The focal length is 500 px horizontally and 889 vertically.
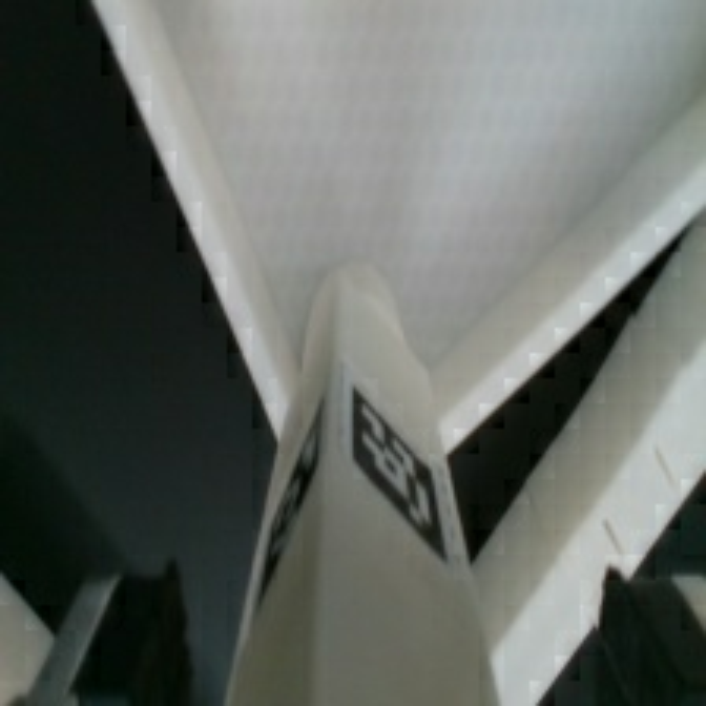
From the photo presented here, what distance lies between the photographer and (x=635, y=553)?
16.7cm

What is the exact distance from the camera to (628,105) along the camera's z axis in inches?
6.59

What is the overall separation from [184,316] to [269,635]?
11.7 cm

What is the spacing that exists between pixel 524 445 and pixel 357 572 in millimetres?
139

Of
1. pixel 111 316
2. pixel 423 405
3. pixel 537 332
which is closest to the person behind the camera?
pixel 423 405

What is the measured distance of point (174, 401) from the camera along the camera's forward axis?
0.18 metres

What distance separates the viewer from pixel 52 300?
0.17 metres

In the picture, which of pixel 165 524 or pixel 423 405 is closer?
pixel 423 405

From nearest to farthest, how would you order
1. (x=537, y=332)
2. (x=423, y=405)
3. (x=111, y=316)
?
(x=423, y=405), (x=537, y=332), (x=111, y=316)

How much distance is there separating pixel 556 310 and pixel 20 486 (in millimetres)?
193

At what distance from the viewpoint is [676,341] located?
164 mm

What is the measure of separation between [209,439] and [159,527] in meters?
0.03

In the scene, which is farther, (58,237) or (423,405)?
(58,237)

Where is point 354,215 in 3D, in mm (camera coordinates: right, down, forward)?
(-1, -25, 171)

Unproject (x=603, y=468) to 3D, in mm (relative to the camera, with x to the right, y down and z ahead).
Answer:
(83, 23, 168)

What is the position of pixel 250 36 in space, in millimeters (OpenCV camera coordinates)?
(-34, -56, 159)

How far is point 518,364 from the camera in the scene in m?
0.16

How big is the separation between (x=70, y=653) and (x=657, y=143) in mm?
185

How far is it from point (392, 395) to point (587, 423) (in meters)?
0.10

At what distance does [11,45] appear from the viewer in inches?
6.20

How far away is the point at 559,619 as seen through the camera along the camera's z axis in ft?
0.56

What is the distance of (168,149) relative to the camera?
13.9 centimetres

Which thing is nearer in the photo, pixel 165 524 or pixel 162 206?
pixel 162 206
